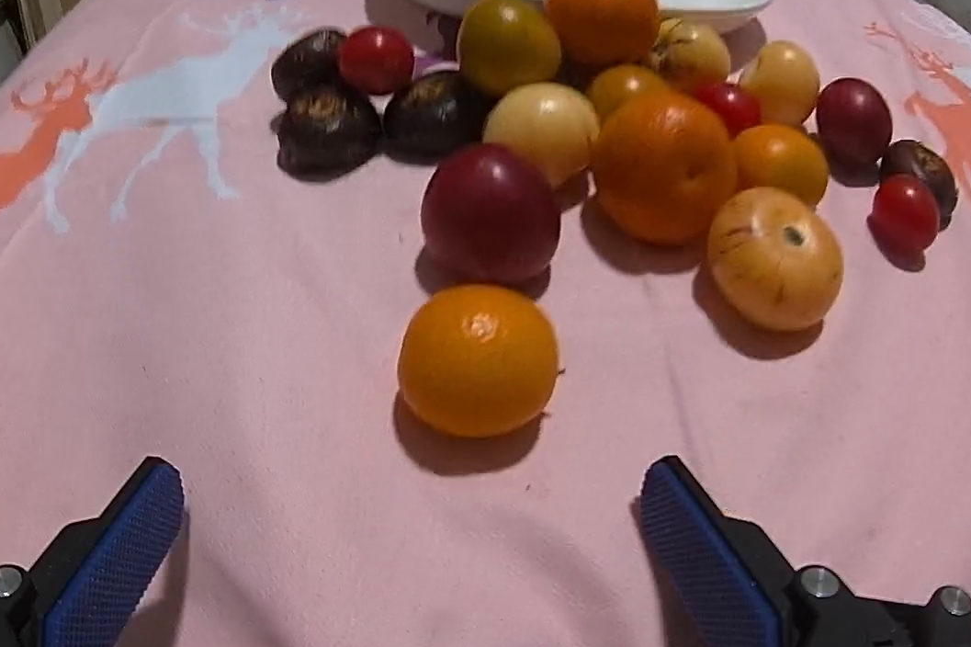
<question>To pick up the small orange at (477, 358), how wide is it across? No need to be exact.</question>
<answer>roughly 4 cm</answer>
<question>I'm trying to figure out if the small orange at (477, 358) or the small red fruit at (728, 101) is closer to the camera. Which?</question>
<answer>The small orange is the nearer one.</answer>
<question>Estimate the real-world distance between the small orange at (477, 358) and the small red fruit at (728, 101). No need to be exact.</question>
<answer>Estimated: 16 cm.</answer>
